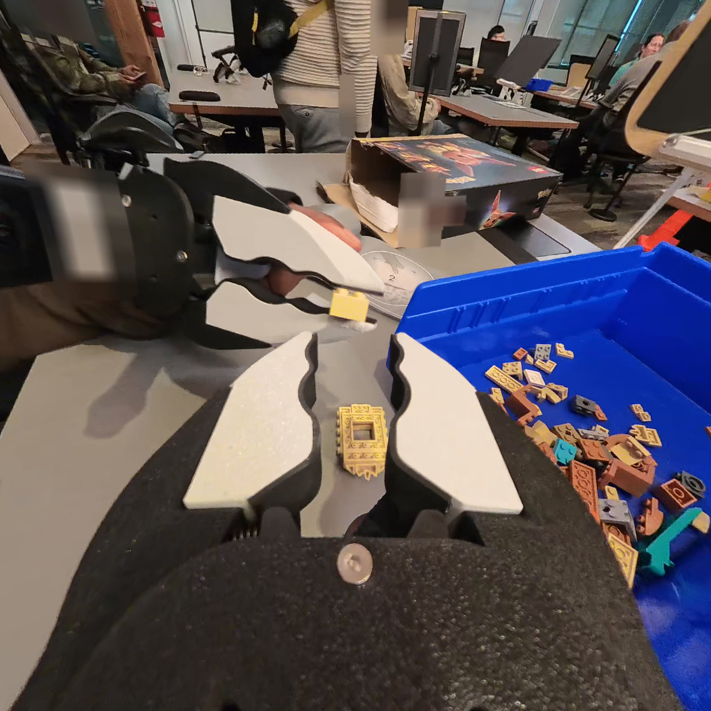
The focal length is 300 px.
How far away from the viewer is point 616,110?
2621mm

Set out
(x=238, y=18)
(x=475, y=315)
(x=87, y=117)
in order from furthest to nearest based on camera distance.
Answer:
(x=87, y=117)
(x=238, y=18)
(x=475, y=315)

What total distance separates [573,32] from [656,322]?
7.477m

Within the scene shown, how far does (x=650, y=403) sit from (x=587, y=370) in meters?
0.057

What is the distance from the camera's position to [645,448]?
0.249 meters

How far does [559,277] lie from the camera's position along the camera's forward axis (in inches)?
10.22

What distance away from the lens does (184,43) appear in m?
4.381

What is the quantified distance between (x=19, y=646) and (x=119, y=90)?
96.39 inches

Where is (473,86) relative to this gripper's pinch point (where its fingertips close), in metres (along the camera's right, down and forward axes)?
(1.104, -2.501, 2.638)

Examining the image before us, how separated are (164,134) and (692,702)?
2.390 feet

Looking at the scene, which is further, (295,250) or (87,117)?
(87,117)

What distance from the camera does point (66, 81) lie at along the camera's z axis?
4.723 ft

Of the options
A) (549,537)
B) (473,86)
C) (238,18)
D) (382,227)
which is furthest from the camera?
(473,86)

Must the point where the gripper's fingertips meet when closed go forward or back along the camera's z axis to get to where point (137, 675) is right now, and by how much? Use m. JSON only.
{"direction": "back", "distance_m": 0.106}

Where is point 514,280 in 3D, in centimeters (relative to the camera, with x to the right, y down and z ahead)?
(12.7, -6.0, 23.8)

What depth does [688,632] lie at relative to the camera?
0.128 m

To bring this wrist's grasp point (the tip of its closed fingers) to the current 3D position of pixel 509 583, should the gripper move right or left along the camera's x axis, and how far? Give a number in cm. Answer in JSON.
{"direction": "right", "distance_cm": 2.5}

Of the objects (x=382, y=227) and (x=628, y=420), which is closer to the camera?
(x=628, y=420)

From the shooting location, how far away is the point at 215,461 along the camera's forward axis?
0.230 feet

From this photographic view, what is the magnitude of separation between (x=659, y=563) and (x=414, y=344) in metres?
0.212

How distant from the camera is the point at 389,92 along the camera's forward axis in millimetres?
1803

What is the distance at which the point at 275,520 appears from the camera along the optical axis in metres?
0.058

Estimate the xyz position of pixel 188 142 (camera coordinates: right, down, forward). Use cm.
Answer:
(-94.1, -119.9, 167.8)

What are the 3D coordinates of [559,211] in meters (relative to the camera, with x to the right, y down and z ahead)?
(1.915, -1.352, 2.797)

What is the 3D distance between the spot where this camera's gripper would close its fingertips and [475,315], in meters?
0.146

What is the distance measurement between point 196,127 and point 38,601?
2.152 m

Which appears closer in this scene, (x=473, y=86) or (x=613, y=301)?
(x=613, y=301)
